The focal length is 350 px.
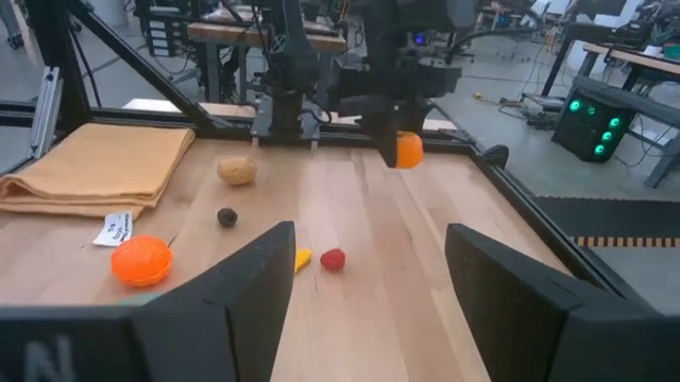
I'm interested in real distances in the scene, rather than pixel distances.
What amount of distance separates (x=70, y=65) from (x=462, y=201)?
2.160ft

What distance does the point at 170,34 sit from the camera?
1.726 meters

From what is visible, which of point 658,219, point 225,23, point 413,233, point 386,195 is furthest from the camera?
point 658,219

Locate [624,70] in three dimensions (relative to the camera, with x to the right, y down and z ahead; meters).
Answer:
(2.883, -1.186, 3.414)

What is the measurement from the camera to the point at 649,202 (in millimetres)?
2401

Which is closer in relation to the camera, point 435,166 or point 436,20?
point 436,20

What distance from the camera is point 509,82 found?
15.031 feet

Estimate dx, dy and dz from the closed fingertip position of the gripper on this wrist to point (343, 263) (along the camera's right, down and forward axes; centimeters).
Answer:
(-0.5, 6.5, 26.8)

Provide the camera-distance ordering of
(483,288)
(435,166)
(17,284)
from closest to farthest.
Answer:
(483,288), (17,284), (435,166)

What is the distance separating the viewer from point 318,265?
0.385 m

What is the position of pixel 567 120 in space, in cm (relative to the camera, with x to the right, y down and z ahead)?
(213.6, -62.9, 316.1)

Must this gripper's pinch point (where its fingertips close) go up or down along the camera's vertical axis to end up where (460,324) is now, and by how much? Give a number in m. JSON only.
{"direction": "down", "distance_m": 0.115}

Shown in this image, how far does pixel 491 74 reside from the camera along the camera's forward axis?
4843 mm

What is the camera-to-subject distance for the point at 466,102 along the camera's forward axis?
411.6 cm

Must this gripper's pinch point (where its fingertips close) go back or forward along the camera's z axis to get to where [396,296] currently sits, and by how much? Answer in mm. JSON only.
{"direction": "forward", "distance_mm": 248}

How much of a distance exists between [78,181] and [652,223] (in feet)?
9.605

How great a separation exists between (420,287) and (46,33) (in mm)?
645

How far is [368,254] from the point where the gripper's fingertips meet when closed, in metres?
0.306

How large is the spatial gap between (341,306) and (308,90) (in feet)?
1.293

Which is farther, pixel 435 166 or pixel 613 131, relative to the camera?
pixel 613 131

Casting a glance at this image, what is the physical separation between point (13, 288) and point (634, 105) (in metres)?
3.666

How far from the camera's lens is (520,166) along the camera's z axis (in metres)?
2.718

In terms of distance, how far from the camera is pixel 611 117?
274.7 centimetres

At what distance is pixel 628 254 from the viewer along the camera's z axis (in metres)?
1.918

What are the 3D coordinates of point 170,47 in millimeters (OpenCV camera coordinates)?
(-871, -728, 1756)

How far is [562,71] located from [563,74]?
0.040 m
